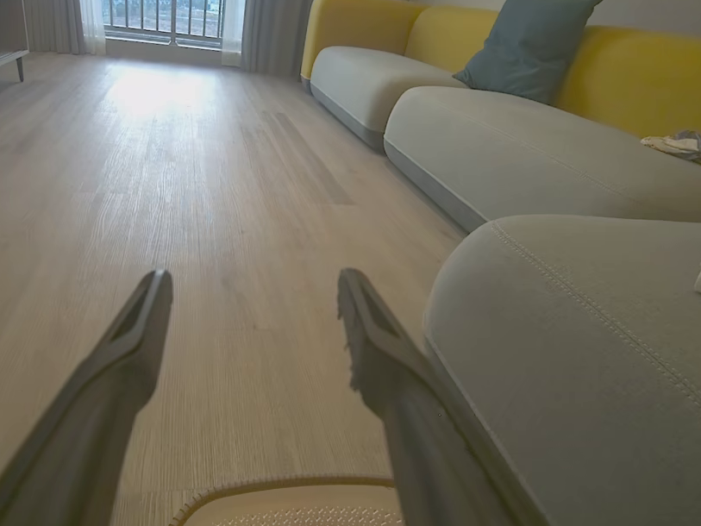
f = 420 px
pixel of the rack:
not found
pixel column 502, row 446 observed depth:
0.60 m
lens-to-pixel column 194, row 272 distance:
0.94 m
